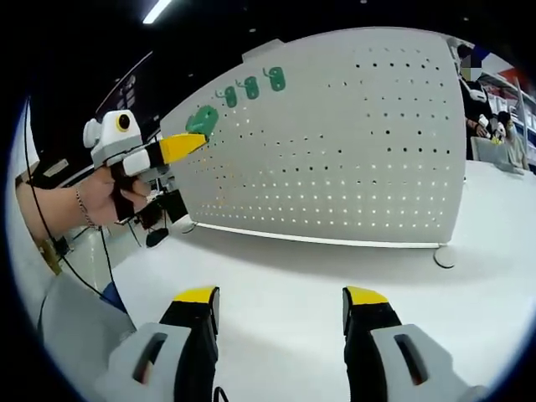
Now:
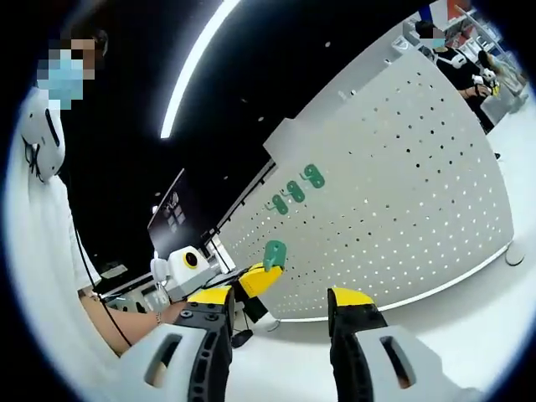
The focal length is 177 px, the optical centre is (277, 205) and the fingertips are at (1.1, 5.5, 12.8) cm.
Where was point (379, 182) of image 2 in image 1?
[340, 122]
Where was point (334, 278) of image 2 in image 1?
[262, 199]
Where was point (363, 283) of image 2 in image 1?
[287, 214]
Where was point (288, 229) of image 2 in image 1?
[229, 125]
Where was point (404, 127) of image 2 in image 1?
[392, 94]
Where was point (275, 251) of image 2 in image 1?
[206, 118]
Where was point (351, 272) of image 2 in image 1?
[279, 199]
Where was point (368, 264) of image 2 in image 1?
[300, 198]
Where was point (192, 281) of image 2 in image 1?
[117, 144]
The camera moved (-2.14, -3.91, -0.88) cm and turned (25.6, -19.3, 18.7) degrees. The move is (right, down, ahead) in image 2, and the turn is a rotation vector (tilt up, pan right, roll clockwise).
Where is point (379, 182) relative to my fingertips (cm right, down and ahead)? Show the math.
Match in image 1: (340, 122)
Lens distortion: too large to triangulate
Depth: about 24.1 cm
Right of the camera: about 15.8 cm
Down from the camera: about -3.5 cm
Offset = (right, down, depth) - fingertips = (15.8, -3.5, 24.1) - (1.1, 5.5, 12.8) = (14.7, -9.0, 11.3) cm
Would closing now pinch that exact spot? no
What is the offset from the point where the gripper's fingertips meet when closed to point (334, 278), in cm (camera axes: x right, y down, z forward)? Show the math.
Match in image 1: (262, 199)
Lens distortion: too large to triangulate
Depth: about 34.1 cm
Right of the camera: about 12.0 cm
Down from the camera: about 15.5 cm
Offset = (right, down, depth) - fingertips = (12.0, 15.5, 34.1) - (1.1, 5.5, 12.8) = (10.9, 10.0, 21.3) cm
Would closing now pinch that exact spot? no
